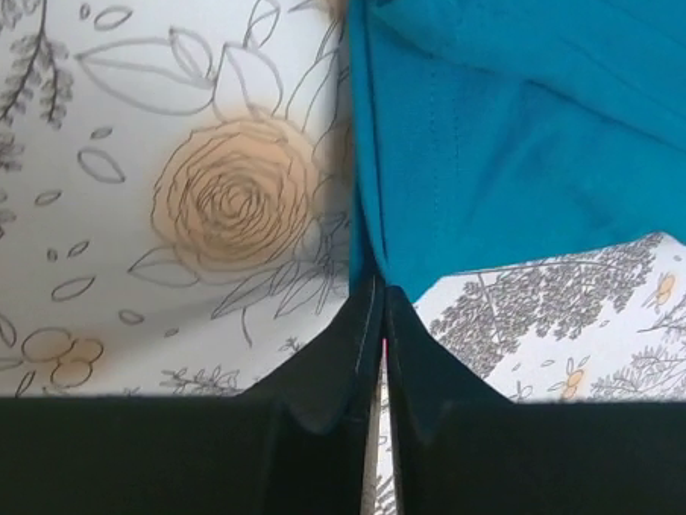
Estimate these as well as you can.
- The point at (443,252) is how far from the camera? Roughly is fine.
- About 175 mm.
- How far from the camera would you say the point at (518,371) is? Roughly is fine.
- Close to 232 mm.
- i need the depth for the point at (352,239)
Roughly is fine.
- 156 mm.
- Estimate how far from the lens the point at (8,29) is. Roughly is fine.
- 101 mm from the camera.
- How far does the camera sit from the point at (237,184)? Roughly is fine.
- About 136 mm from the camera.
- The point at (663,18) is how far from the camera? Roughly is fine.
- Approximately 174 mm.
